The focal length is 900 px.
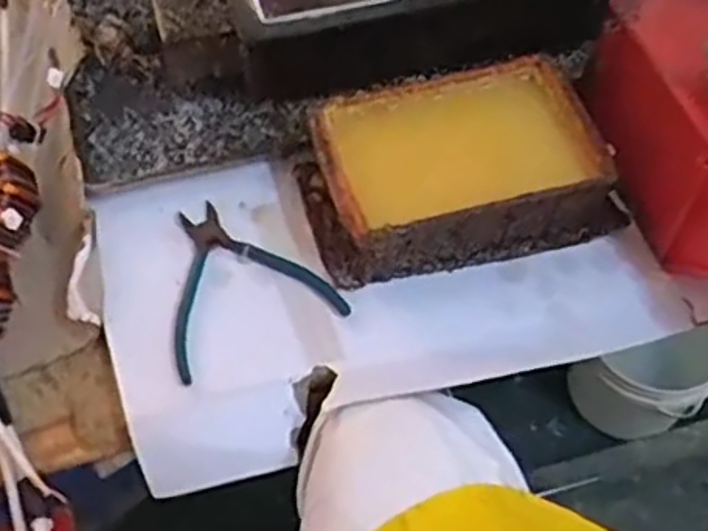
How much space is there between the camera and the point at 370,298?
64.8cm

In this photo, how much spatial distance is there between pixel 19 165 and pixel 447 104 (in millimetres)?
328

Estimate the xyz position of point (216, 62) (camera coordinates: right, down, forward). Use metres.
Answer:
(-0.112, -0.165, 0.733)

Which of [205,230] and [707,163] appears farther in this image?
[205,230]

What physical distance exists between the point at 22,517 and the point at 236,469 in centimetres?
14.4

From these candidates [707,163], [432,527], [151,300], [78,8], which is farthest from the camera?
[78,8]

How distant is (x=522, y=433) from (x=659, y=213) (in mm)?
857

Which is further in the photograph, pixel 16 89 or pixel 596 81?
pixel 16 89

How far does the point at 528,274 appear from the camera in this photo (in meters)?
0.67

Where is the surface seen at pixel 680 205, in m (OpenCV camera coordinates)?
(0.231, -0.042, 0.631)

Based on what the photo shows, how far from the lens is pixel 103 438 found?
0.62 meters

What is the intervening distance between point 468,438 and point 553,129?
250mm

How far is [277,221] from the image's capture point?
695 mm

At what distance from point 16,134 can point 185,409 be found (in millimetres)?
259

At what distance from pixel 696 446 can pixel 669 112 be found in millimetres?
804

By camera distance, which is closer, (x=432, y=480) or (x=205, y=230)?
(x=432, y=480)

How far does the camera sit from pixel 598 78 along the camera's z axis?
66.1 cm

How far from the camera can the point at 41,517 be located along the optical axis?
1.950 ft

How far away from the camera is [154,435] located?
60.1 cm

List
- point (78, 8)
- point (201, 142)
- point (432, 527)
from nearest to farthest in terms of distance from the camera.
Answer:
point (432, 527) < point (201, 142) < point (78, 8)

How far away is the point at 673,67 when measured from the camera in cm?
62.9

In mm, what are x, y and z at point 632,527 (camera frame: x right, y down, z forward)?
(425, 399, 1364)

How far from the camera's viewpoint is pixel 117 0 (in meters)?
0.82
